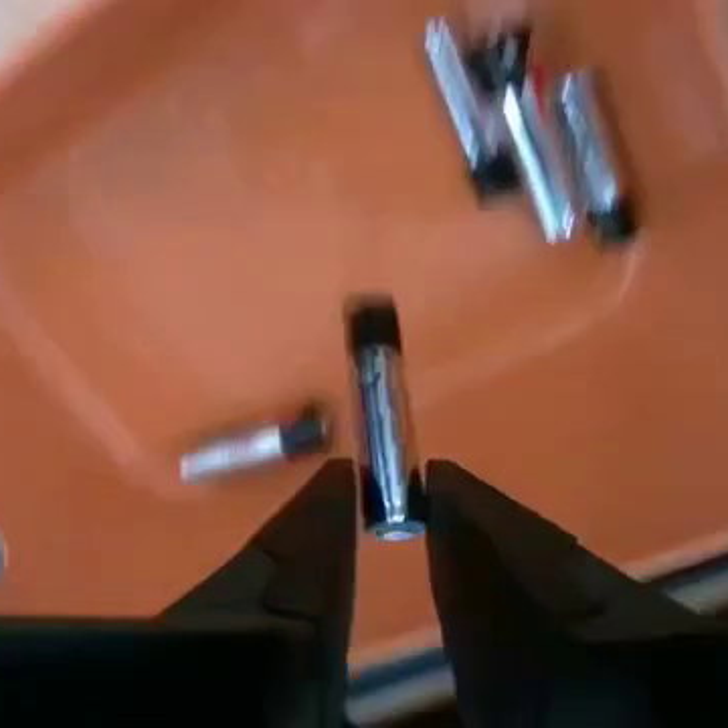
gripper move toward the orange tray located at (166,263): left by 5.8 cm, up by 1.8 cm, forward by 8.9 cm
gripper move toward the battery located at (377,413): left by 0.3 cm, up by 1.1 cm, forward by 0.2 cm
